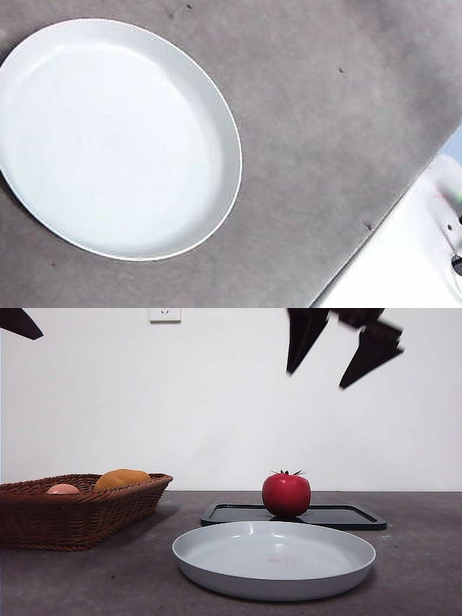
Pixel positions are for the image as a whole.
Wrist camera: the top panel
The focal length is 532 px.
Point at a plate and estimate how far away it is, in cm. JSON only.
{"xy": [113, 139], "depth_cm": 38.8}
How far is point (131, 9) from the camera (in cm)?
44.1
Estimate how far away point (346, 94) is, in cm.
52.1
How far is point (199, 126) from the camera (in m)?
0.424
